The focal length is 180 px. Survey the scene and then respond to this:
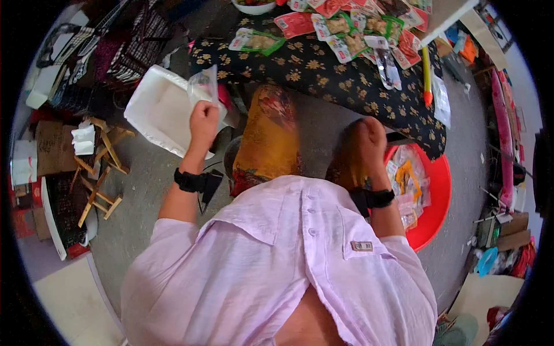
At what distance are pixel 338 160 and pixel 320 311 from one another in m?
0.397

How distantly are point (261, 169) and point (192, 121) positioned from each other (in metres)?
0.187

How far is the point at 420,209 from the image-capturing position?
2.682 feet

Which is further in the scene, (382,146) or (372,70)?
(372,70)

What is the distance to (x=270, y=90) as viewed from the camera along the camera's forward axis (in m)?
0.382

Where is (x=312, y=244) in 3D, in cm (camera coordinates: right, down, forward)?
(4.0, 8.4, 19.5)

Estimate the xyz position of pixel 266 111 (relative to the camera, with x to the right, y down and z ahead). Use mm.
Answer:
(-27, -140, 386)

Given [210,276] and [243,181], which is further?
[243,181]

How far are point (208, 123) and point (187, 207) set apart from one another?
0.568 feet

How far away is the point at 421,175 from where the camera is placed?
826 millimetres

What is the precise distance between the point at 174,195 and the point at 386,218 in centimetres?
45.2

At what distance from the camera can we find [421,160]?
82.2 cm

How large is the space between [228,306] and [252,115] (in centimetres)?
37.8

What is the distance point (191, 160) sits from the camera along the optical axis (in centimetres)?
30.2

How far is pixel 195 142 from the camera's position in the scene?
0.300 metres

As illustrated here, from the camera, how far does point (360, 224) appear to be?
9.23 inches

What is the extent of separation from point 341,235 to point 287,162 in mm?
246

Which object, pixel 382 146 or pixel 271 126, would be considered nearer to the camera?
pixel 382 146

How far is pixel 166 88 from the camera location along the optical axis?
1.655 ft

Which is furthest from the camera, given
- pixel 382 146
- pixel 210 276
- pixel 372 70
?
pixel 372 70

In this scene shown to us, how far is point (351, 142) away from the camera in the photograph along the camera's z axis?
43.1 centimetres

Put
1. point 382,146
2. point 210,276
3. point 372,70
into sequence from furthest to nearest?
point 372,70 > point 382,146 > point 210,276

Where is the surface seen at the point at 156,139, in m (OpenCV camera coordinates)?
(-0.385, -0.108, 0.456)
